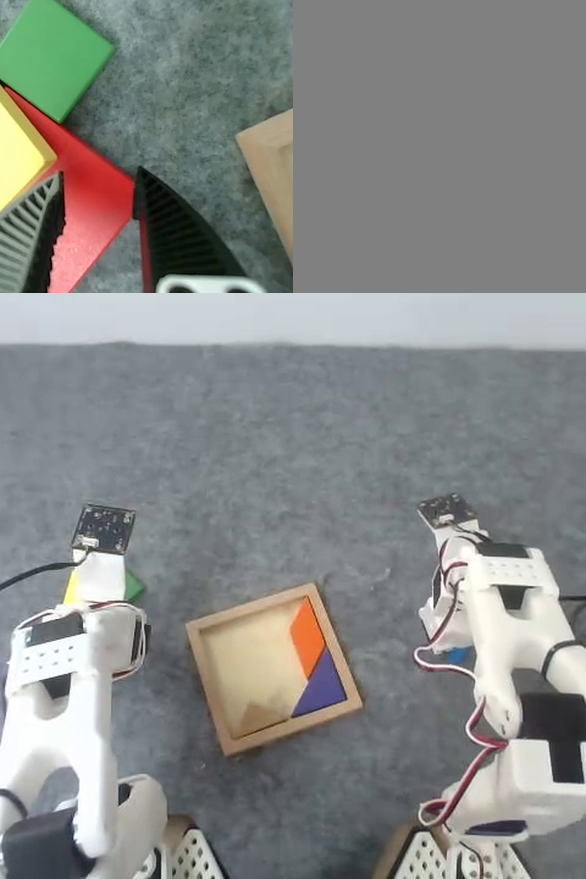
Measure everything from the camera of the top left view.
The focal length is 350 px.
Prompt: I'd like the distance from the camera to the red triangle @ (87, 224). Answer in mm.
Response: It's roughly 133 mm from the lens.

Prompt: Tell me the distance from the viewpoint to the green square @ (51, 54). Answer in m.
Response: It's 0.128 m away.

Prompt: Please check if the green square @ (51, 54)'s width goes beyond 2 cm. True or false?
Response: True

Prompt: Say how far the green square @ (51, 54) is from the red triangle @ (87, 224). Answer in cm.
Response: I'd say 6.5 cm.

